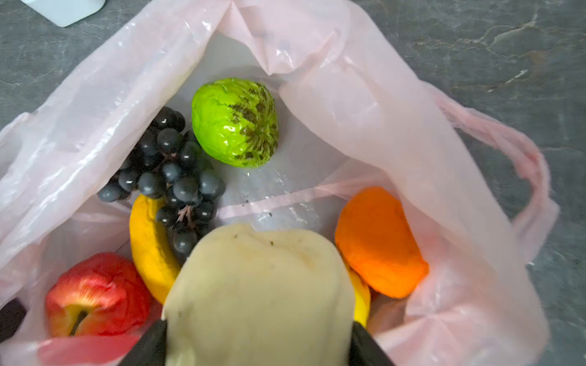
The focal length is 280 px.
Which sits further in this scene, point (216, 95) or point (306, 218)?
point (306, 218)

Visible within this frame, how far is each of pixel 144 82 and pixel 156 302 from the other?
0.548ft

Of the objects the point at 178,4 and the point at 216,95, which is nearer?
the point at 178,4

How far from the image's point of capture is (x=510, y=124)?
24.2 centimetres

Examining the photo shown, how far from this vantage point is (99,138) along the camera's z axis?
14.9 centimetres

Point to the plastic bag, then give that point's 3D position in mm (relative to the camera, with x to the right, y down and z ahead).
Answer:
(373, 109), at (37, -33, 136)

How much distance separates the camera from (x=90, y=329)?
0.180 metres

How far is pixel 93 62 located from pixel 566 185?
33.4cm

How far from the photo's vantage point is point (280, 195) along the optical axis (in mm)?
245

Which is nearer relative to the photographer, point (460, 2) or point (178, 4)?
point (178, 4)

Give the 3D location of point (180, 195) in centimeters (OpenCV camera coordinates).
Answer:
(-8.4, 0.9, 19.4)

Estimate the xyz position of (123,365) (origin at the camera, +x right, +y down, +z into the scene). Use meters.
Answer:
(-0.044, 0.045, 0.068)

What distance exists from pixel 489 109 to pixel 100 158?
0.957ft

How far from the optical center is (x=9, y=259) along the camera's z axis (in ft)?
0.486

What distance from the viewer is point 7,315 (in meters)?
0.166

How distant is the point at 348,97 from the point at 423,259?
0.341 feet

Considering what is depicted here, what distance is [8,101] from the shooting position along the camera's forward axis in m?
0.279

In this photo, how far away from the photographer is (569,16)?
251mm
